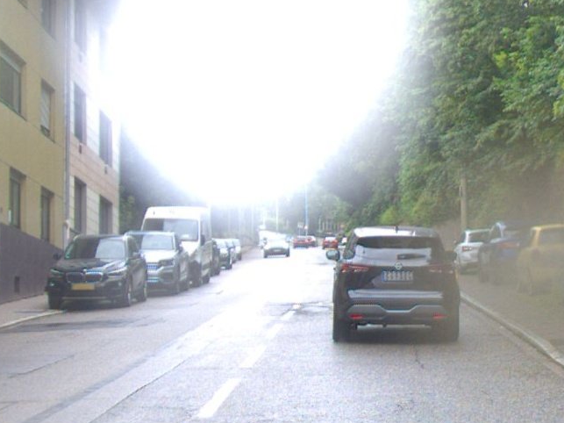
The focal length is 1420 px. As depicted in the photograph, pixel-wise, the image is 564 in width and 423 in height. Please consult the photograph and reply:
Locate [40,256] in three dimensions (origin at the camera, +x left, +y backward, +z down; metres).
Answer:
(6.24, -38.54, 1.13)

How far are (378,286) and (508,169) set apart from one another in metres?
29.9

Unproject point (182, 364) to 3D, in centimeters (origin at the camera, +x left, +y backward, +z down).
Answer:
(118, -1747, 176)

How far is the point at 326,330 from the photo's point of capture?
75.6 ft

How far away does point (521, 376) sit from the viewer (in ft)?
51.5

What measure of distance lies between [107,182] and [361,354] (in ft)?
100

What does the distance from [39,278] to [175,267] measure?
3598 millimetres

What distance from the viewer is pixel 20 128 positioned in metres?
36.4

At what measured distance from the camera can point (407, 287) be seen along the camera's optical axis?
1944 centimetres

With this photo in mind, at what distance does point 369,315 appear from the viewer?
1940 centimetres

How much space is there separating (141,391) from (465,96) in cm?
3829

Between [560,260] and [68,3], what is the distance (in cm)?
1871

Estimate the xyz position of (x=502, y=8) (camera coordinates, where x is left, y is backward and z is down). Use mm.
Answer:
(-7797, -49995, -6925)

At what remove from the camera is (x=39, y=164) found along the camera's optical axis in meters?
38.5

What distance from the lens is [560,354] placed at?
1803cm

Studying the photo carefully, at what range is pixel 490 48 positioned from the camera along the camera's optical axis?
48988mm

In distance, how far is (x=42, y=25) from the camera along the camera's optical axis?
39.4 m
